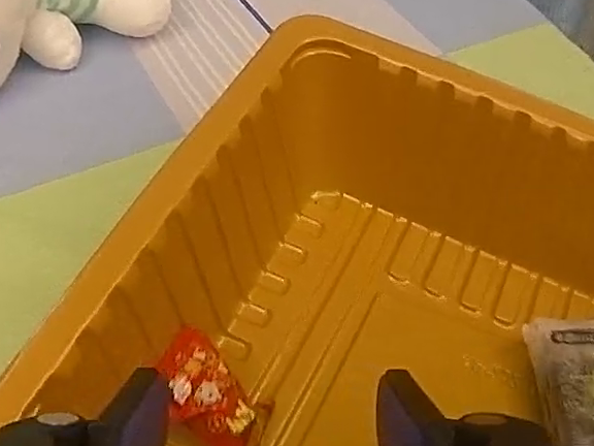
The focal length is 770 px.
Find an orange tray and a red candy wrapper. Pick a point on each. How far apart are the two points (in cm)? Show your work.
Orange tray: at (371, 209), depth ≈ 32.4 cm
Red candy wrapper: at (204, 394), depth ≈ 23.7 cm
Difference in the image plane ≈ 8.5 cm
Depth difference = 32.4 - 23.7 = 8.7 cm
Straight-line distance = √(difference in the image plane² + depth difference²) = √(8.5² + 8.7²) = 12.2 cm
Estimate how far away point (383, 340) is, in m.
0.28
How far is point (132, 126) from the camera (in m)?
0.36
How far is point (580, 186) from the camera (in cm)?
28.0
